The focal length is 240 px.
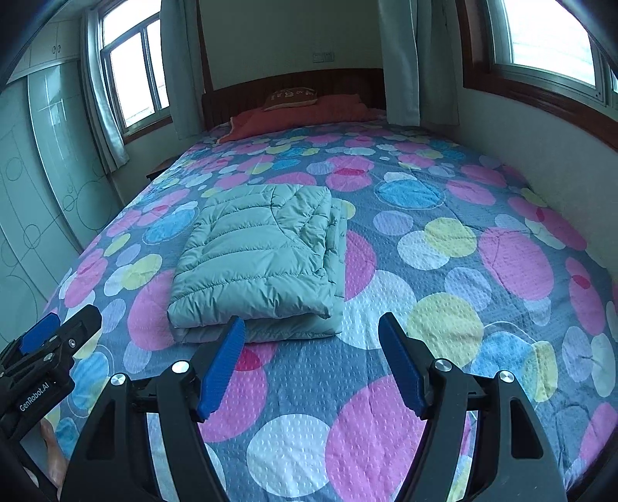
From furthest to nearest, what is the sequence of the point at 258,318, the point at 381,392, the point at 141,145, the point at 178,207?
the point at 141,145 > the point at 178,207 > the point at 258,318 > the point at 381,392

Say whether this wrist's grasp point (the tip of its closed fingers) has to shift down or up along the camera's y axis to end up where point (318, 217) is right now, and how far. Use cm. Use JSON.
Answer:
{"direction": "up", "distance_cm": 9.6}

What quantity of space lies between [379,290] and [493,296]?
0.570ft

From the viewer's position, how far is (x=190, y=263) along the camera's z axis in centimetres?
28.3

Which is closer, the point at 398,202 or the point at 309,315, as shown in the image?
the point at 309,315

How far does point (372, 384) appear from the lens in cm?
21.7

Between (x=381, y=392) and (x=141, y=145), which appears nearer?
(x=381, y=392)

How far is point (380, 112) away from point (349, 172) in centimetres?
107.2

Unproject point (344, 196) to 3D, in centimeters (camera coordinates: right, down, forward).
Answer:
(7.0, -14.1, 51.7)

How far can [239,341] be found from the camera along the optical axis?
107 mm

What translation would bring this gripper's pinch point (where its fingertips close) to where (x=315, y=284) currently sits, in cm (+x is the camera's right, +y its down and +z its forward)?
(0.2, -1.3, 10.5)

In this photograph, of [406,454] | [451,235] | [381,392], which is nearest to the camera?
[406,454]

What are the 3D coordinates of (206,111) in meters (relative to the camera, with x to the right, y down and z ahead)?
(-0.860, -1.192, 1.499)

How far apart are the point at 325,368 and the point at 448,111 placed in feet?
3.56

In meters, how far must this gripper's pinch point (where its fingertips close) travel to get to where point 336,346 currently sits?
0.15

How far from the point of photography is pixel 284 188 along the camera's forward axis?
38.4 cm

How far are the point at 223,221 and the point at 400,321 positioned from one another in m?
0.28

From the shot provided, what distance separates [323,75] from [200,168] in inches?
48.89

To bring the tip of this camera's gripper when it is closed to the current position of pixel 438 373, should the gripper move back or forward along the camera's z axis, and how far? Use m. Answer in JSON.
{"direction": "back", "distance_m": 0.063}

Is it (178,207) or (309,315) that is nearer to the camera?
(309,315)

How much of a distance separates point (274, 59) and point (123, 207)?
2144 millimetres

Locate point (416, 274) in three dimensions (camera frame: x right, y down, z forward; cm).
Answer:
(15.0, 2.1, 32.0)

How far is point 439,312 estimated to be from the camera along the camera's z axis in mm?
267

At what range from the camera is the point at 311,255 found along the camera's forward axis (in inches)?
10.75

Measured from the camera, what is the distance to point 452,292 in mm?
284

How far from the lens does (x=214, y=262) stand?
258mm

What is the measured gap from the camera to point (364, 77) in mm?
1383
